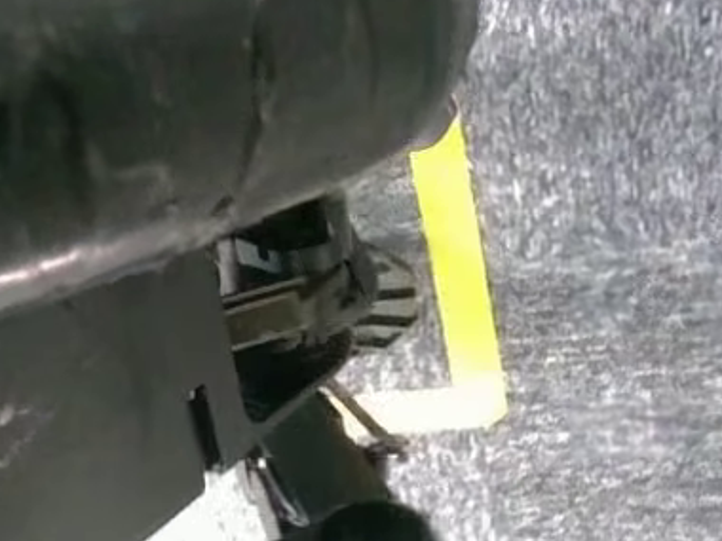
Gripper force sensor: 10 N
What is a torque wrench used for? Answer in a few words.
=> Tightening bolts to a set torque
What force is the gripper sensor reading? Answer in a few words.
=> 10 N
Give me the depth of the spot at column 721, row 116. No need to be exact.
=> 297 mm.
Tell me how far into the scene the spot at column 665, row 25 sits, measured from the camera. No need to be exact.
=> 289 mm.
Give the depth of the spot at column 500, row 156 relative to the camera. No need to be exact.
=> 312 mm.
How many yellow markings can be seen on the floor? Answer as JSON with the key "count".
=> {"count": 1}
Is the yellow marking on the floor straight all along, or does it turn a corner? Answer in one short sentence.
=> It turns a corner.
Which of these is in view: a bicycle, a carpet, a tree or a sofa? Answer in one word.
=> Carpet
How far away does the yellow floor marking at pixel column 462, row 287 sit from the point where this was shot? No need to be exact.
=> 331 mm.
